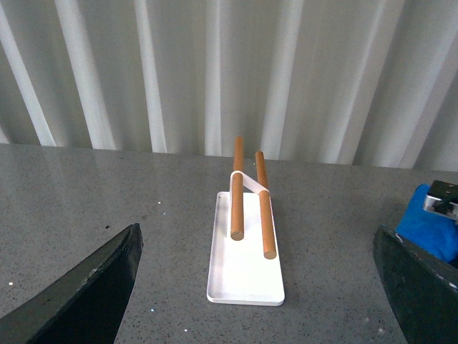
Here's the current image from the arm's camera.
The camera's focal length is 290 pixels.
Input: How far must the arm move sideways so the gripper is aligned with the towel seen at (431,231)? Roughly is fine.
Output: Close to 28 centimeters right.
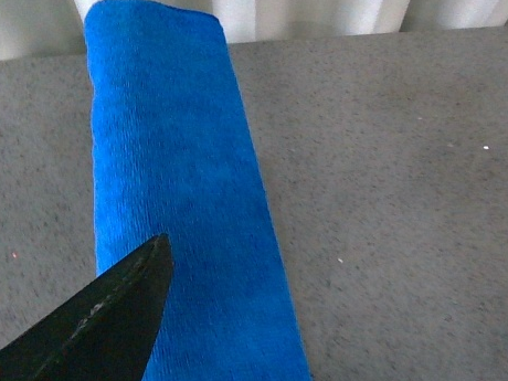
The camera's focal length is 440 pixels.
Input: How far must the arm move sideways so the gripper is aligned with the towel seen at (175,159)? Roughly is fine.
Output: Close to 9 centimeters left.
